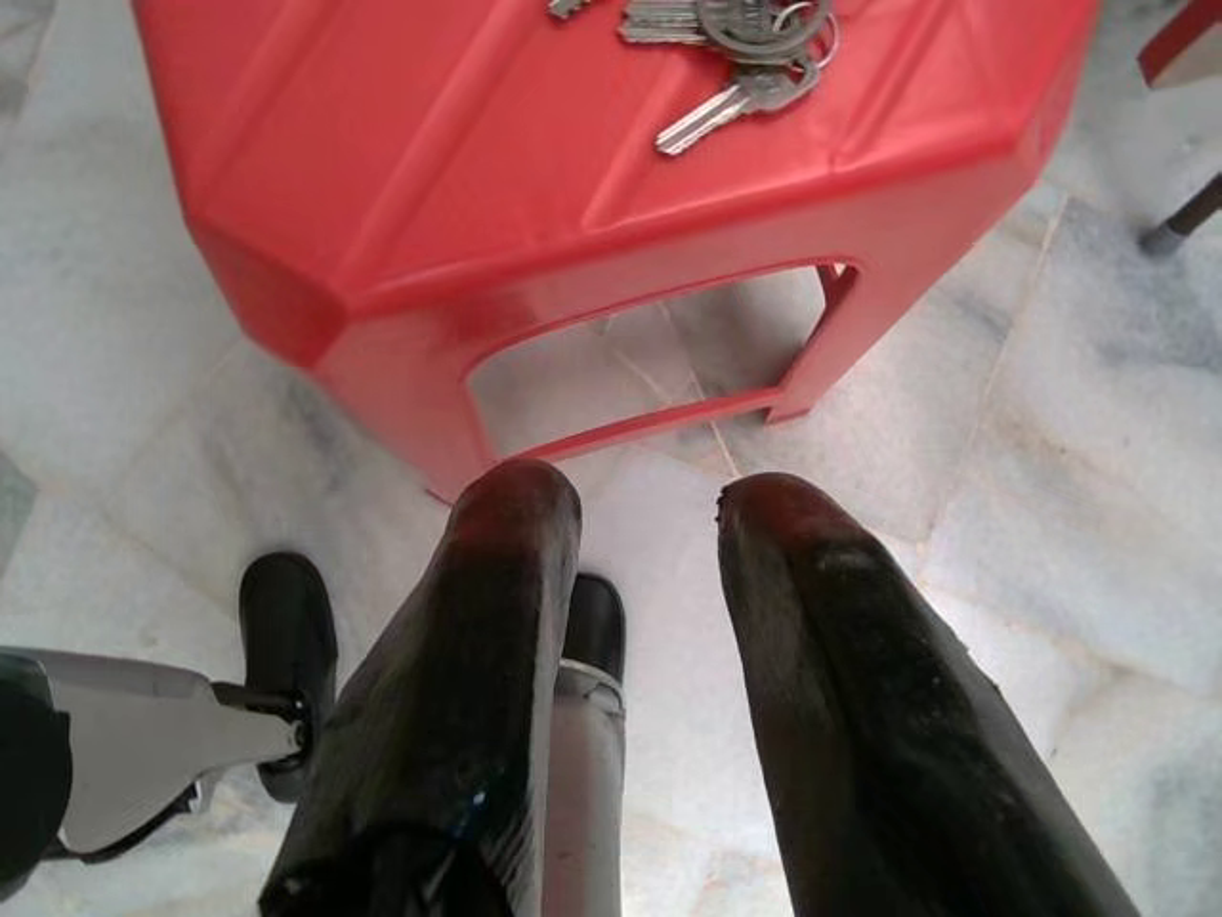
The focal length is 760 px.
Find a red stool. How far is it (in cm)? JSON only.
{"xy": [426, 186], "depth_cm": 19.8}
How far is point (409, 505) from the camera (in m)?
0.628
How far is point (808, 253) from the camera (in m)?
0.231
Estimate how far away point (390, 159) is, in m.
0.199
